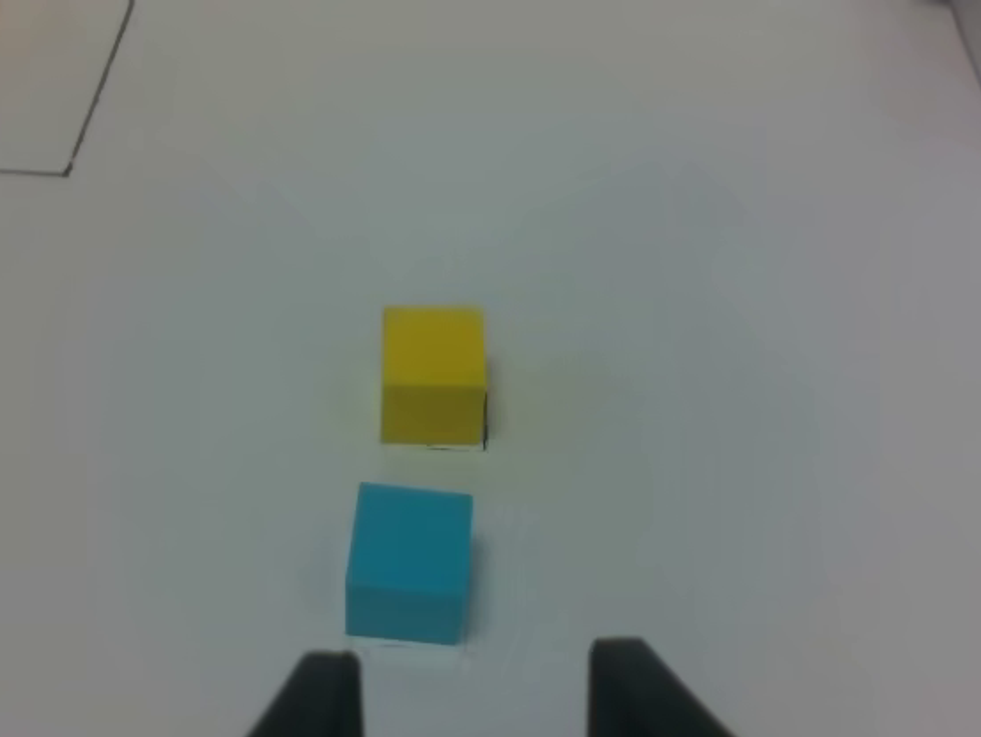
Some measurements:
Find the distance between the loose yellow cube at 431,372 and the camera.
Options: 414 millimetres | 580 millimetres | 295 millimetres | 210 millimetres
414 millimetres
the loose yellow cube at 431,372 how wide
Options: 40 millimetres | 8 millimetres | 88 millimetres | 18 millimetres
40 millimetres
